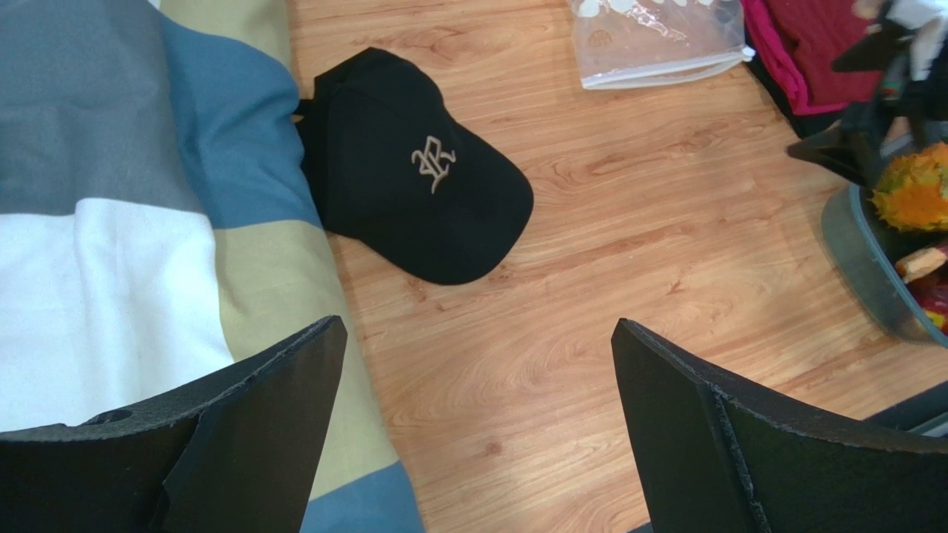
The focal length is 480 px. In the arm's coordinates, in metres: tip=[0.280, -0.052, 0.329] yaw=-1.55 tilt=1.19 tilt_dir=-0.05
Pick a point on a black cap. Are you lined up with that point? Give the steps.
Black cap: pixel (419, 191)
Spot straight below the gripper: (423, 394)
Offset right in the image ≈ -0.014 m
Offset up in the image ≈ 0.174 m
Image right, in the arm's axes = (cos(yaw), sin(yaw)) = (cos(-1.55), sin(-1.55)) = (0.021, -1.000)
Image up, in the arm's axes = (-sin(yaw), cos(yaw)) = (1.000, 0.021)
Move = offset right · image right + offset up · image up = -0.014 · (0.021, -1.000) + 0.174 · (1.000, 0.021) = (0.174, 0.018) m
New position = tip + move = (0.280, -0.052) + (0.174, 0.018) = (0.454, -0.034) m
Distance to move = √(0.174² + 0.018²) = 0.175 m
Lined up (within 0.02 m)? 0.175 ≥ 0.02, so no
